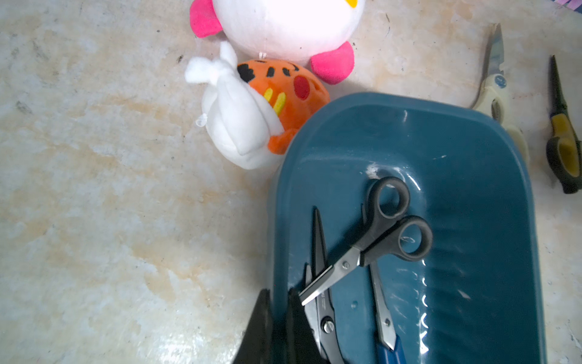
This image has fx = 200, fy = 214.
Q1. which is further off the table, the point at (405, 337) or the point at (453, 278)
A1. The one that's higher is the point at (453, 278).

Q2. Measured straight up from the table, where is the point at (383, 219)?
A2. The point at (383, 219) is 4 cm above the table.

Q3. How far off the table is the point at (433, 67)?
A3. Measured up from the table, the point at (433, 67) is at 0 cm.

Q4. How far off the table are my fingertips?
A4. To bring its tips level with the table, the hand must descend 8 cm.

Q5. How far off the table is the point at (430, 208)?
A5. Measured up from the table, the point at (430, 208) is at 3 cm.

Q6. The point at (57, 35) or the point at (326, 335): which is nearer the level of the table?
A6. The one that's lower is the point at (57, 35).

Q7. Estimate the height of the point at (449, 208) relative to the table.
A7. Measured up from the table, the point at (449, 208) is at 5 cm.

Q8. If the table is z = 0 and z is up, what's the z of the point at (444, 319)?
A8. The point at (444, 319) is 3 cm above the table.

